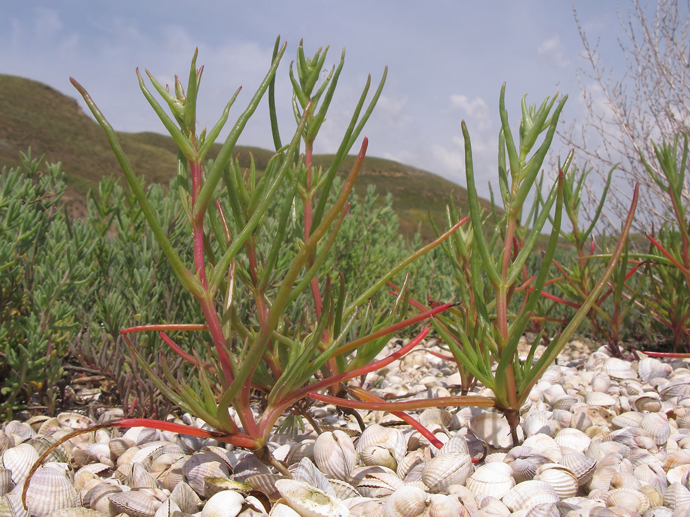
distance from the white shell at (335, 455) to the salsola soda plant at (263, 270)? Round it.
8 centimeters
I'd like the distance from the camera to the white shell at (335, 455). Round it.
27 centimeters
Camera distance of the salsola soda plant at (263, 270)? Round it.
28 centimeters
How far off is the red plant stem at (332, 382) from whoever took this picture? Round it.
27 centimeters
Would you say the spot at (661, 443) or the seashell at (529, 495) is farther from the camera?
The spot at (661, 443)
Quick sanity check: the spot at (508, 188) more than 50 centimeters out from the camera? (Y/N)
N
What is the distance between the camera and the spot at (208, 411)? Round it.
25 centimeters
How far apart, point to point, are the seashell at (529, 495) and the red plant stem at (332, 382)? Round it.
9 centimeters
